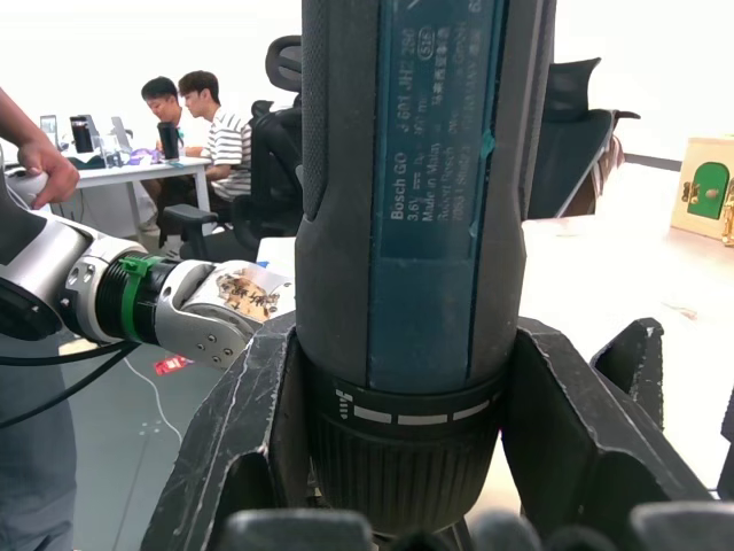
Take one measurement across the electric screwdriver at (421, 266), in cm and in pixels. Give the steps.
Physical size ≈ 3.5 cm
Endpoints: (296, 263), (523, 269)
Size in the image = √((523 - 296)² + (269 - 263)²) = 227 px
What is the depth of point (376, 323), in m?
0.07
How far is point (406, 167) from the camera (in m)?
0.06
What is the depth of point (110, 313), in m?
0.26
